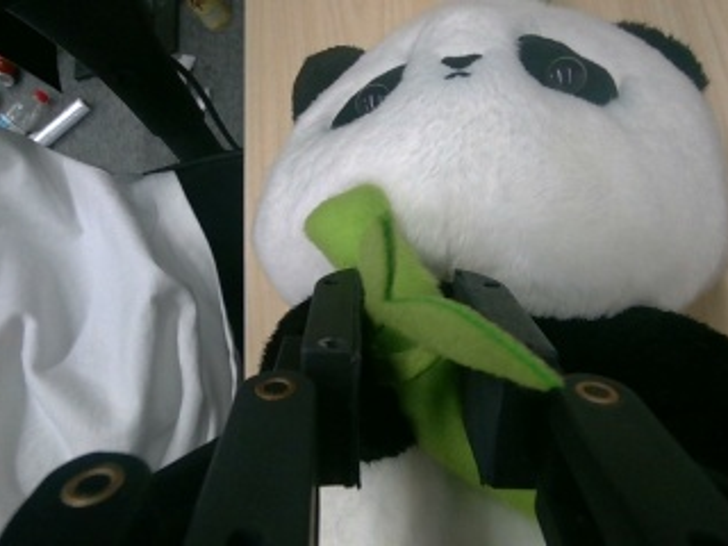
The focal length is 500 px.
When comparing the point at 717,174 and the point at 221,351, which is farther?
the point at 221,351

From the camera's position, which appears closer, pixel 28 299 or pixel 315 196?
pixel 315 196

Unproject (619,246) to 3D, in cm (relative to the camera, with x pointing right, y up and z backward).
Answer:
(5.7, 0.6, -11.1)

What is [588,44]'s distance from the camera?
0.13m

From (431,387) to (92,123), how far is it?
4.367 feet

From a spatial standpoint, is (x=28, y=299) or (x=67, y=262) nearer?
(x=28, y=299)

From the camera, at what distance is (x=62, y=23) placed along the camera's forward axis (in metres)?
0.35

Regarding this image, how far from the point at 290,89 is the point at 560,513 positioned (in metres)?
0.24

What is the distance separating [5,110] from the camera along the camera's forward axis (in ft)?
4.15

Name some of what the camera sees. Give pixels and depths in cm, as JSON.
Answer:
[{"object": "green felt bamboo leaf", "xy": [410, 308], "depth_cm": 8.3}, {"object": "white sleeve", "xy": [21, 317], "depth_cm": 27.7}]

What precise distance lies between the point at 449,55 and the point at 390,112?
0.02 meters

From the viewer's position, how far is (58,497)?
0.05 meters

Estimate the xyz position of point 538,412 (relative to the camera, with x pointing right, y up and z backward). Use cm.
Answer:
(2.5, -2.0, -7.1)

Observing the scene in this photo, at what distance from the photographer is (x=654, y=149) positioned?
11.6cm

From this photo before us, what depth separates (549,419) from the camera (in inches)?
2.68

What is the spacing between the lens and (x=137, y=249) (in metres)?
0.30

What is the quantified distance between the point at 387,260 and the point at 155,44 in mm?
407

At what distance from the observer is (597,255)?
111mm
